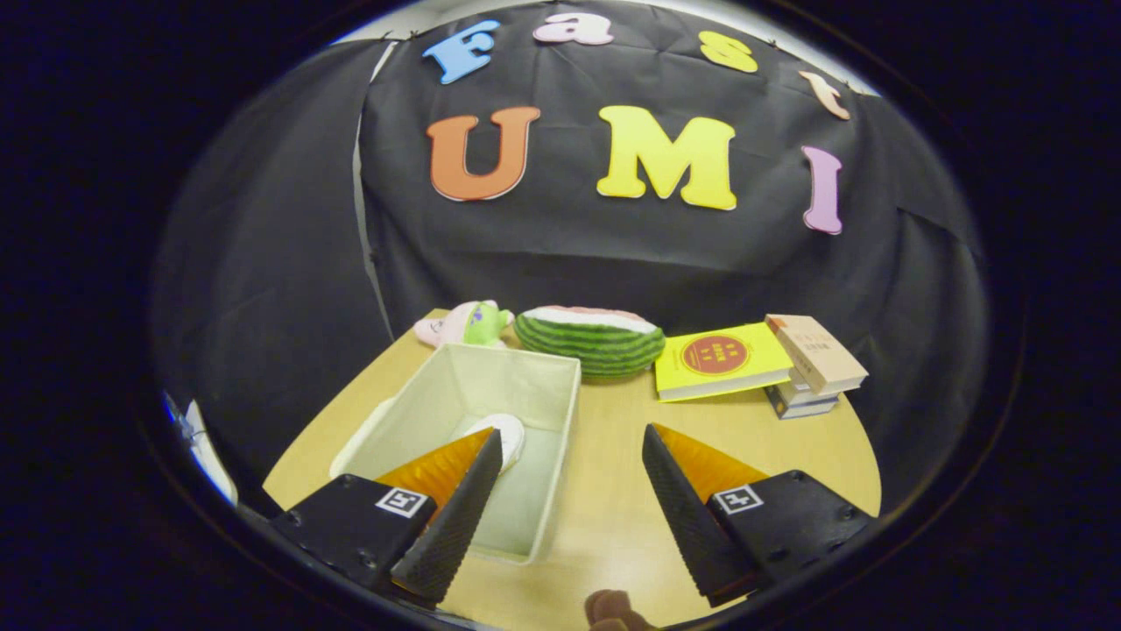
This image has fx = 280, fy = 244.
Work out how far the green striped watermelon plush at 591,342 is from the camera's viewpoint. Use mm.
About 480 millimetres
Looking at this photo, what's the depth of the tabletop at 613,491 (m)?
About 0.315 metres
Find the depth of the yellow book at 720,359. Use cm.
About 48.8 centimetres
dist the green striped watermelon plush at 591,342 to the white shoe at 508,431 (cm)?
About 21.9 centimetres
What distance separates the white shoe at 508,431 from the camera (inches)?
About 14.1 inches
